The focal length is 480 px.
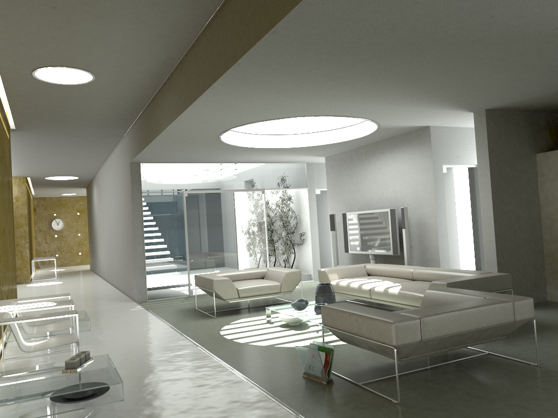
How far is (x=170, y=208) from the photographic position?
31.7ft

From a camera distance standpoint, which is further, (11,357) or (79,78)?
(79,78)

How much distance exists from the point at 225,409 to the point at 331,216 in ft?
21.2

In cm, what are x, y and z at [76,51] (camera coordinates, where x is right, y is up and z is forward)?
(-217, 169, 517)

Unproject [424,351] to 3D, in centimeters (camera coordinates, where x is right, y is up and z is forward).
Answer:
(110, -108, 366)

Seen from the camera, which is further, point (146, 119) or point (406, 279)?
point (146, 119)

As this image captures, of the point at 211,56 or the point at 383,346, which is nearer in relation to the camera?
the point at 383,346

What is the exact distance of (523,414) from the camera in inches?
122

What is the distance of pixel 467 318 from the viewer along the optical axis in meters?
3.69

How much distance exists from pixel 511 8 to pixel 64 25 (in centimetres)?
382

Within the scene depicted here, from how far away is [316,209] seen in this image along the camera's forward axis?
36.4ft

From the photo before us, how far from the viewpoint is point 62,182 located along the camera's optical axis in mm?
17145

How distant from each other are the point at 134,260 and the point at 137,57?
4.92m

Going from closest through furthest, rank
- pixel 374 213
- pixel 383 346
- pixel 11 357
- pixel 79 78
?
1. pixel 383 346
2. pixel 11 357
3. pixel 79 78
4. pixel 374 213

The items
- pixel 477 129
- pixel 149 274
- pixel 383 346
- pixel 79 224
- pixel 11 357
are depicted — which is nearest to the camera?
pixel 383 346

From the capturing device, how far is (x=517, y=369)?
3980mm

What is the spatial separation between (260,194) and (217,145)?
265 centimetres

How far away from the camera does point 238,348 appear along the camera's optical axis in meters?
5.26

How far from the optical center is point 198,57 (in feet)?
16.5

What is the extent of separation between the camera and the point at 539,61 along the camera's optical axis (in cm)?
456

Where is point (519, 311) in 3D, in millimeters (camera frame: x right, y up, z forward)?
(1960, -834, 3946)

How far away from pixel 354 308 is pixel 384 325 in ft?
1.75

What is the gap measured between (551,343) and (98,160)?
11226 mm
